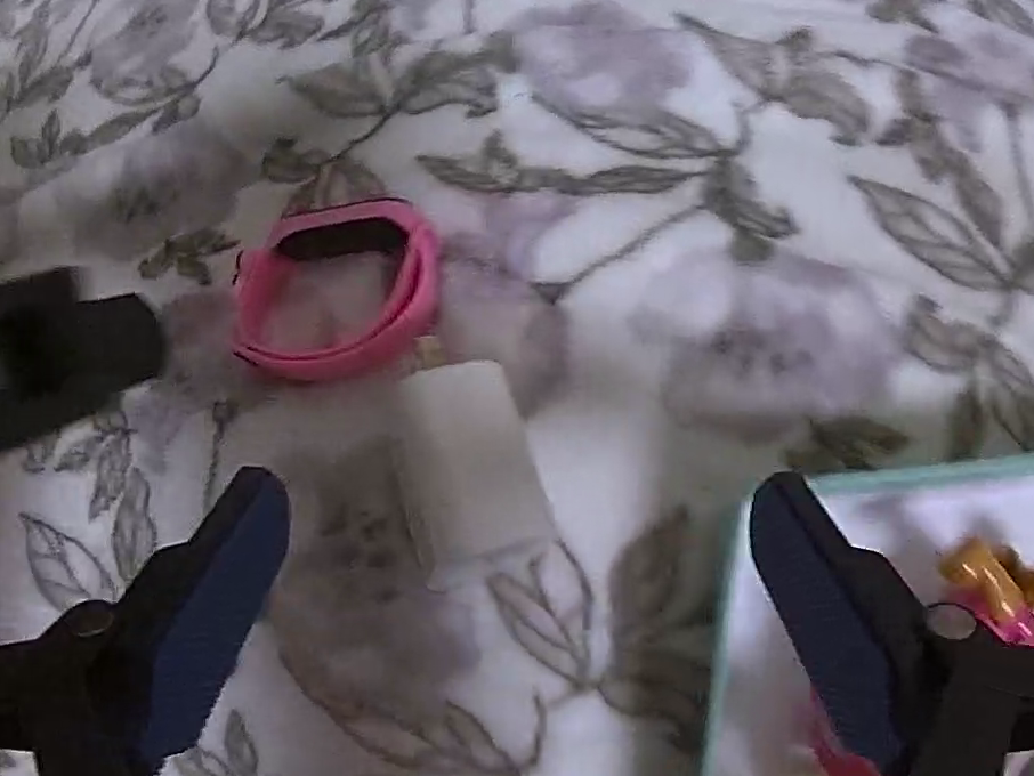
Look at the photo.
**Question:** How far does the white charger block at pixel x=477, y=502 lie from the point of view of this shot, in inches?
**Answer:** approx. 5.4 in

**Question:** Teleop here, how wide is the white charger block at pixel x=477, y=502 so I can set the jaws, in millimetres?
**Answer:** approx. 28 mm

